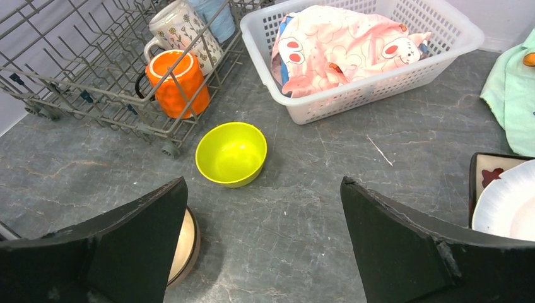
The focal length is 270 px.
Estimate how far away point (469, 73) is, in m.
0.515
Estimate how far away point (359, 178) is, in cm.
42.7
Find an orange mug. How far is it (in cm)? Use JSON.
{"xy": [186, 72], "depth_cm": 42.0}
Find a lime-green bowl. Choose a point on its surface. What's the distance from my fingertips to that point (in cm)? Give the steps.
Where the fingertips would meet: at (263, 183), depth ≈ 15.0 cm
Lime-green bowl: at (231, 153), depth ≈ 47.3 cm
Forward = object depth − fingertip depth = 47.3 − 15.0 = 32.3 cm
Right of the fingertips ≈ -5.9 cm
Down from the fingertips ≈ -1.6 cm
Straight-line distance = √(forward² + right² + down²) = √(32.3² + (-5.9)² + (-1.6)²) = 32.9 cm
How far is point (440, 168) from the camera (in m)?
0.420
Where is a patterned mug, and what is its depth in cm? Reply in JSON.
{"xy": [177, 24], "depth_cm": 45.9}
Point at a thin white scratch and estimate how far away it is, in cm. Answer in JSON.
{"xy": [380, 151], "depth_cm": 45.0}
